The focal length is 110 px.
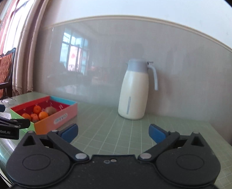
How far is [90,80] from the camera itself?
0.625 metres

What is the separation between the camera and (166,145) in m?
0.065

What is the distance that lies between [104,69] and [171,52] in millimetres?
386

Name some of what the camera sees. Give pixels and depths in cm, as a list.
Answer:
- jug (134, 93): 45.0 cm

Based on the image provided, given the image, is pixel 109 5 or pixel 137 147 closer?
pixel 137 147

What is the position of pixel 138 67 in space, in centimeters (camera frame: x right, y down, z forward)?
(9.4, -11.1, 44.4)

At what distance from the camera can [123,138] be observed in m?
0.324

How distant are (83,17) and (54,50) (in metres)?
0.307

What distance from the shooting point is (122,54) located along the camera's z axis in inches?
22.24

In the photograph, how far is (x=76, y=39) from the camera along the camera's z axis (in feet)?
1.993

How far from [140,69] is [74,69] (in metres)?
0.414

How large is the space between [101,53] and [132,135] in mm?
463

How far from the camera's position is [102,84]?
2.008 ft

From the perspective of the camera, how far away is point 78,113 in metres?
0.456

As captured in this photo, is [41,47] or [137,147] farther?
[41,47]

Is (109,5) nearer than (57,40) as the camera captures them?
Yes

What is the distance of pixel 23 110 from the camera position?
30.3 cm

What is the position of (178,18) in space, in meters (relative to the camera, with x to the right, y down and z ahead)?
(0.377, -0.465, 0.464)
